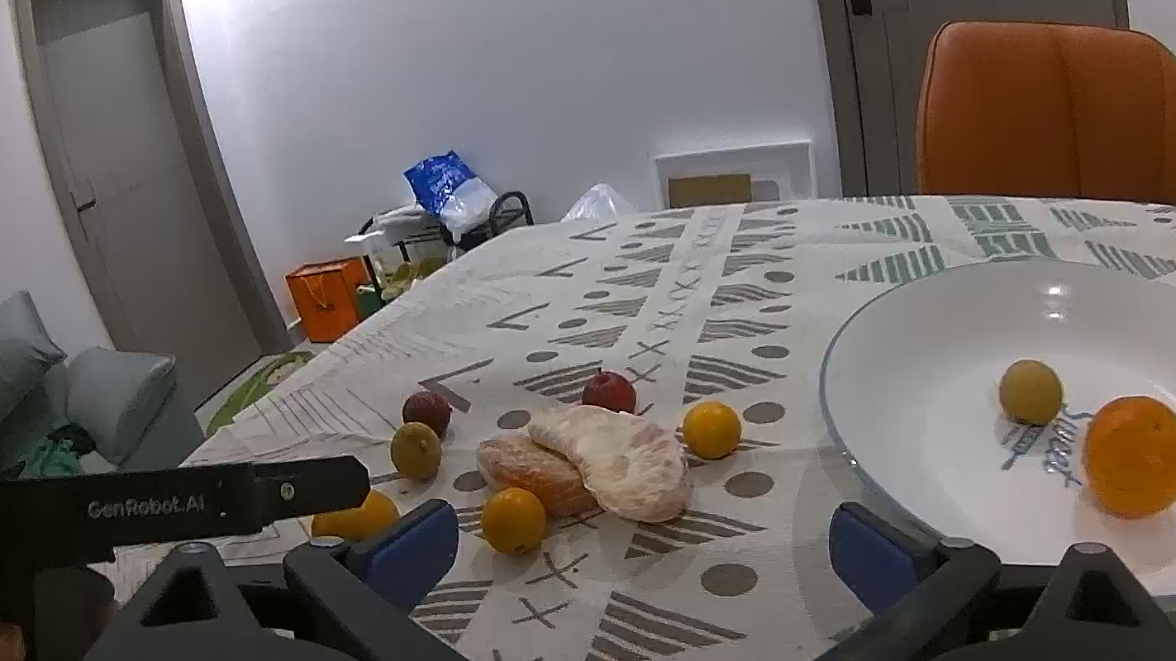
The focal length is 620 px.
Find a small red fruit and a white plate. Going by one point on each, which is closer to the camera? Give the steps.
Small red fruit: pixel (608, 389), depth ~ 29.4 cm
White plate: pixel (911, 370), depth ~ 25.1 cm
Depths: 25.1 < 29.4
Answer: white plate
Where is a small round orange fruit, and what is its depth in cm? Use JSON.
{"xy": [1136, 441], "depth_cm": 15.5}
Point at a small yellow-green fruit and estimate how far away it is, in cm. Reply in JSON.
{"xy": [1030, 389], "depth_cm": 21.4}
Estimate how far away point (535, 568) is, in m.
0.223
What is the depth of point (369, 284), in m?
2.333
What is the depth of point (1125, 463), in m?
0.156
